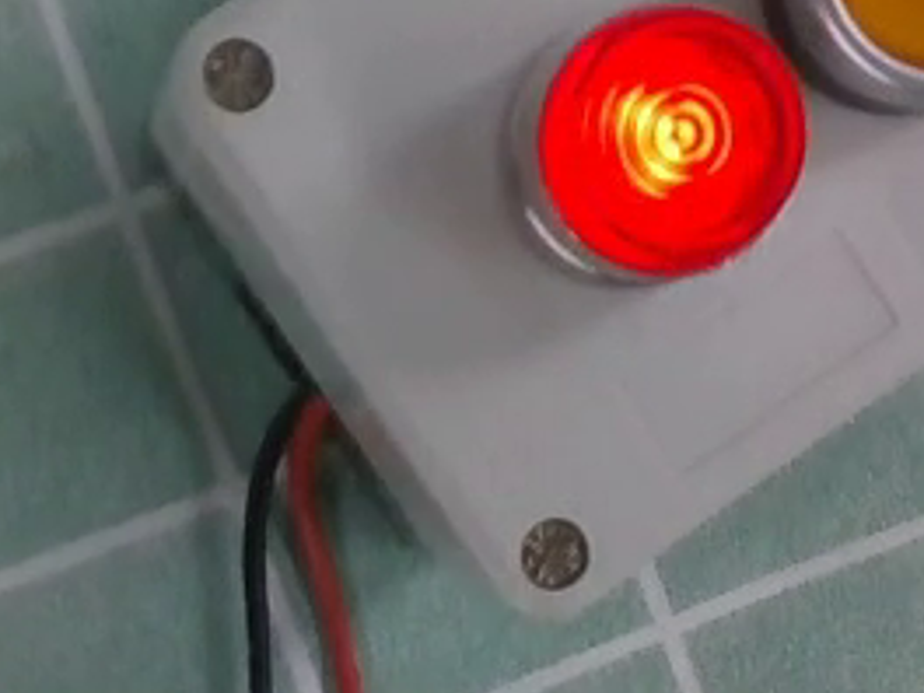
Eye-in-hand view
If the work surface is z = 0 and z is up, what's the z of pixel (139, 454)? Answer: It's 0.0 in up.
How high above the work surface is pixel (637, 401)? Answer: It's 2.5 in up.
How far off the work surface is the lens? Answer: The camera is at 10.8 in.
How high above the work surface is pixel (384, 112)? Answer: Its height is 2.6 in.
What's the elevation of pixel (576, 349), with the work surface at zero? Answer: It's 2.6 in up.
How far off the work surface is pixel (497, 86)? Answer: Its height is 2.6 in.
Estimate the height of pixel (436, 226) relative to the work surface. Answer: Its height is 2.6 in.
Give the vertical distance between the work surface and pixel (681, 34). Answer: Its height is 3.3 in.
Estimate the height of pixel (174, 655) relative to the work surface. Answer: It's 0.0 in up.
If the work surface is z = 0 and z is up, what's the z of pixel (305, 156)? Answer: It's 2.6 in up.
